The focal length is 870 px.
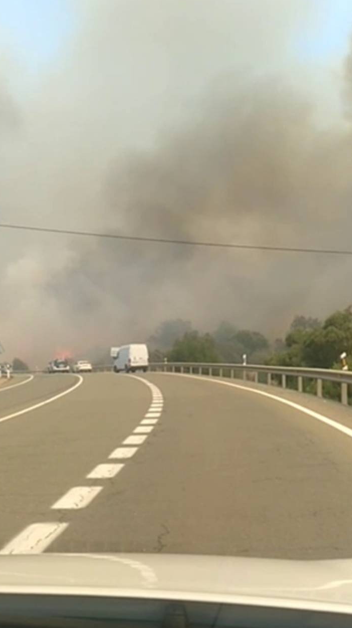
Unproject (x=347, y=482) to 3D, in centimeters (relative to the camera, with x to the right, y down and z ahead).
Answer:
(182, 178, 920)

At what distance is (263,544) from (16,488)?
12.8 feet

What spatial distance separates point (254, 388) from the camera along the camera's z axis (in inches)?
1219

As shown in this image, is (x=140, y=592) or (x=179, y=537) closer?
(x=140, y=592)

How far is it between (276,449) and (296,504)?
4.13m

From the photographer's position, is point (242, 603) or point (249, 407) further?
point (249, 407)

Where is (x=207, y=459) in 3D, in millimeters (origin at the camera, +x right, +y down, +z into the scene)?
(410, 1887, 11277)

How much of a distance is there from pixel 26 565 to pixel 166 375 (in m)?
46.0

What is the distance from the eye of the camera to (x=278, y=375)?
107 ft

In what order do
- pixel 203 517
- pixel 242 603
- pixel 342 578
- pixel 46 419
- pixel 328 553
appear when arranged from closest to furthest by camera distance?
pixel 242 603 < pixel 342 578 < pixel 328 553 < pixel 203 517 < pixel 46 419

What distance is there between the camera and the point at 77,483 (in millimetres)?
9698

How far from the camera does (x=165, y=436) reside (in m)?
14.3

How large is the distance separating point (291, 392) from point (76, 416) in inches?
390

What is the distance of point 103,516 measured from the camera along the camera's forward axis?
301 inches

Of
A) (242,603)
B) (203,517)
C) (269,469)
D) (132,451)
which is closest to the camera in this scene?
(242,603)

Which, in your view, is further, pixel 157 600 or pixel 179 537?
pixel 179 537

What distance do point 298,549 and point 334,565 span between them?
220 centimetres

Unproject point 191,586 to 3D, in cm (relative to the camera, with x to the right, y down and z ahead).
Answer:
(6, 106, 338)

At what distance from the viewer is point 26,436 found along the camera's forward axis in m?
15.3

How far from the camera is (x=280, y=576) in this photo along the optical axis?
3665 mm

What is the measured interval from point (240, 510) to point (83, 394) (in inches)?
869

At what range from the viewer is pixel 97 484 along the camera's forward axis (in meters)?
9.50

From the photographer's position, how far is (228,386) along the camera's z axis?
32539 mm
